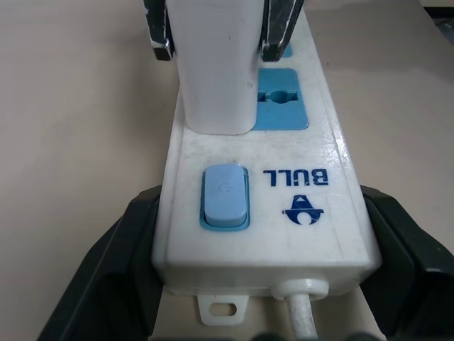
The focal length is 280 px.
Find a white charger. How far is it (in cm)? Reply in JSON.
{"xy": [213, 70], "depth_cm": 7.2}
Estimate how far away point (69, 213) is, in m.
0.102
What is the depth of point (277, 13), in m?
0.064
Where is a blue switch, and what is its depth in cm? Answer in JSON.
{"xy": [225, 195], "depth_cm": 7.3}
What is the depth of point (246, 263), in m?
0.066
